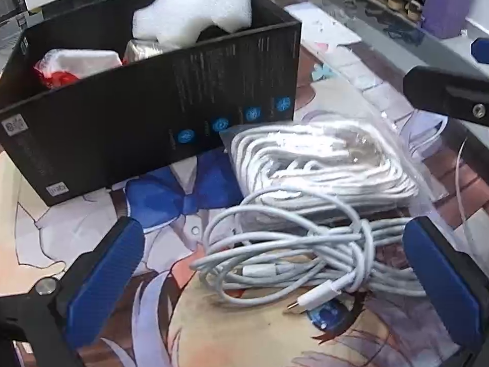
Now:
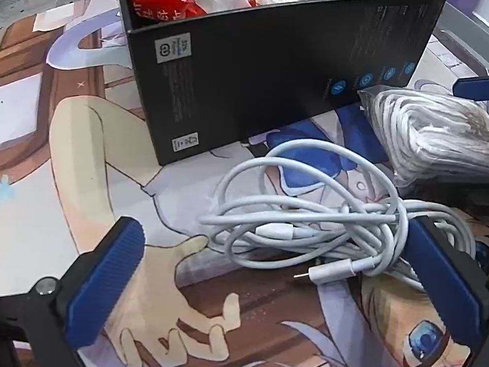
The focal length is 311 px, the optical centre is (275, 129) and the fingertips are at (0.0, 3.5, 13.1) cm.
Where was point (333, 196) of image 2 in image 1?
[167, 238]
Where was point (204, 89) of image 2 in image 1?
[52, 151]
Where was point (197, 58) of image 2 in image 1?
[39, 129]
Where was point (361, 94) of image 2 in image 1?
[221, 137]
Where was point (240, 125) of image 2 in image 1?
[107, 173]
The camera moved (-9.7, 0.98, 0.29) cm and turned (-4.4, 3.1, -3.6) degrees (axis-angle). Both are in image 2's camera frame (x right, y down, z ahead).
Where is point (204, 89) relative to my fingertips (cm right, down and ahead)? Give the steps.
Same point in image 1: (52, 151)
Lens distortion: too large to triangulate
Depth ≈ 12.4 cm
Right of the camera = (x − centre x) × depth / focal length = (204 − 275) × 12.4 / 311 = -2.8 cm
Down from the camera = (y − centre y) × depth / focal length = (89 − 129) × 12.4 / 311 = -1.6 cm
Offset = (right, down, depth) − fingertips = (-2.8, -1.6, 12.4) − (0.0, 3.5, 13.1) = (-2.8, -5.1, -0.7) cm
Would closing now pinch that exact spot? no
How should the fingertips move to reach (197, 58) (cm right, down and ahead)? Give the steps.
Same point in image 1: (39, 129)
Lens distortion: too large to triangulate
Depth ≈ 11.1 cm
Right of the camera = (x − centre x) × depth / focal length = (197 − 275) × 11.1 / 311 = -2.8 cm
Down from the camera = (y − centre y) × depth / focal length = (58 − 129) × 11.1 / 311 = -2.5 cm
Offset = (right, down, depth) − fingertips = (-2.8, -2.5, 11.1) − (0.0, 3.5, 13.1) = (-2.8, -6.0, -2.0) cm
Would closing now pinch that exact spot? no
